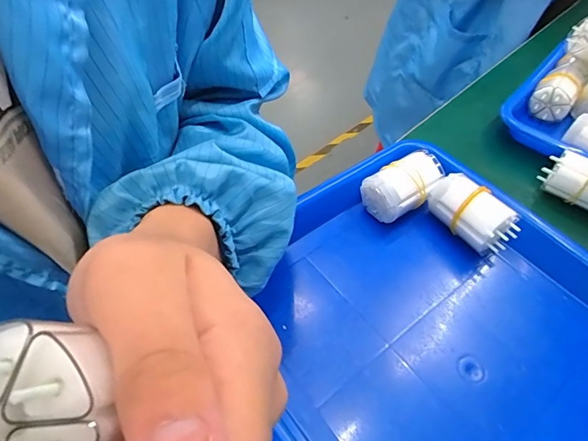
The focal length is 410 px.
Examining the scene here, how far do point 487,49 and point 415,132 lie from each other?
411 mm

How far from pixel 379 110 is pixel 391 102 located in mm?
52

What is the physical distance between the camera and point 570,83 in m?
0.391

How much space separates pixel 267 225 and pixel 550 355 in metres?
0.208

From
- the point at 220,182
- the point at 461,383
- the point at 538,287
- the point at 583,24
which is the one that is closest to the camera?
the point at 220,182

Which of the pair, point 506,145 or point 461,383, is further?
point 506,145

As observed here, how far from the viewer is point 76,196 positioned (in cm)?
19.2

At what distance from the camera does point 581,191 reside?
330 millimetres

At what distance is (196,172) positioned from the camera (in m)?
0.195

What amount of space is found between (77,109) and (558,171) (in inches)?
14.00

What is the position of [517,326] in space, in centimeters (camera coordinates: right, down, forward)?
(15.4, 7.3, 27.2)

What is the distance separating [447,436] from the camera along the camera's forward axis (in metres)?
0.231

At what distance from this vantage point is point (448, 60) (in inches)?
30.03

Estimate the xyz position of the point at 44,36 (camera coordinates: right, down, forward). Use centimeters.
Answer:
(-8.4, -6.2, 14.2)

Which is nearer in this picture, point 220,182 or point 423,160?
point 220,182

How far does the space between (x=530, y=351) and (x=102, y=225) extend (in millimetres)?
269

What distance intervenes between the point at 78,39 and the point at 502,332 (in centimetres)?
28.7

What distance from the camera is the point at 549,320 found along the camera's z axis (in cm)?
27.6

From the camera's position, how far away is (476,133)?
0.408m

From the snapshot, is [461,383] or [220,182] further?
[461,383]

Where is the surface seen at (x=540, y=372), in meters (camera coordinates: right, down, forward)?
(0.158, 0.097, 0.252)

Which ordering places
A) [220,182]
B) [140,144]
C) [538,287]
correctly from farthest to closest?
[538,287] → [140,144] → [220,182]

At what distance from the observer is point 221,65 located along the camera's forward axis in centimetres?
26.7
